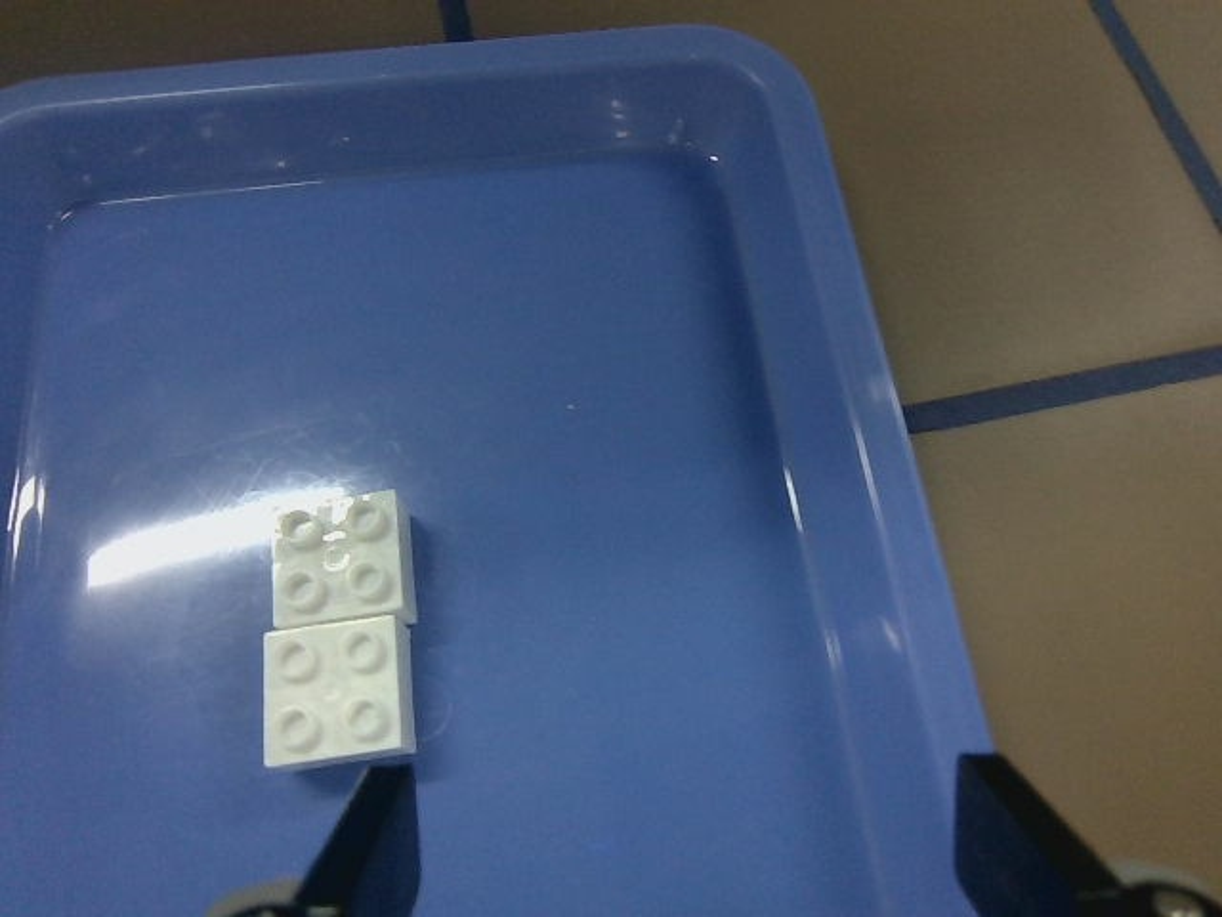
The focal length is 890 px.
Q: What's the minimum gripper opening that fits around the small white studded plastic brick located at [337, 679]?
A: I'd estimate 3.4 centimetres.
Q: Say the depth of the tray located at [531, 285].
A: Around 27.8 centimetres.
